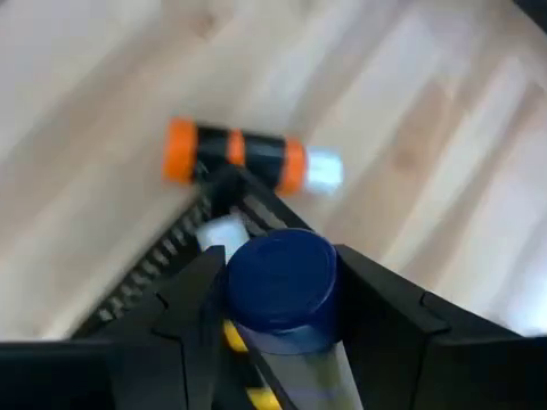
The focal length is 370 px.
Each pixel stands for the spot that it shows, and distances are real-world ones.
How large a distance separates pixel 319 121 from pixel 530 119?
0.183m

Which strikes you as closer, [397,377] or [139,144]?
[397,377]

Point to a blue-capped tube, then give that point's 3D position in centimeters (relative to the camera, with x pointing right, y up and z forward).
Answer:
(278, 283), at (0.1, -1.9, 8.9)

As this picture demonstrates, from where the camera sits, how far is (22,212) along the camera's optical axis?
0.189 meters

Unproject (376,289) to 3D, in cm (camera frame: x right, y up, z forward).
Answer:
(2.2, -1.8, 8.1)

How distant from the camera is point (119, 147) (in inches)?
8.19

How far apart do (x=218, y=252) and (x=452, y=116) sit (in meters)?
0.248

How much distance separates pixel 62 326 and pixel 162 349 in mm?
173

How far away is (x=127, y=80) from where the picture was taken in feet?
0.701

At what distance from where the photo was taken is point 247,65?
238 mm

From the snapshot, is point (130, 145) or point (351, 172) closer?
point (130, 145)

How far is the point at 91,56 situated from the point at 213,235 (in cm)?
13.0

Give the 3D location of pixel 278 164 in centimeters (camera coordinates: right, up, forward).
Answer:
(0.2, 2.2, 20.2)

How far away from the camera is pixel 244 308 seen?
86 mm

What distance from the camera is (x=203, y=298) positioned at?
0.072 meters

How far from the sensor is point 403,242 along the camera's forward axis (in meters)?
0.257

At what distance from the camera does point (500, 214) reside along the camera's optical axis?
0.935ft
